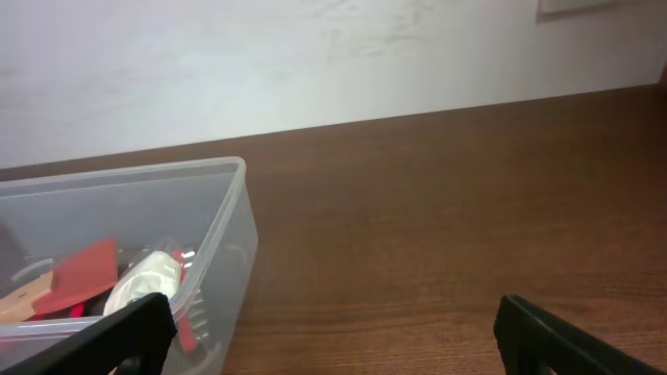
How far does the TCP still need to travel forward to reach the level of the container located at (138,204)? around 25 cm
To center the gripper on the container located at (138,204), go left or right? left
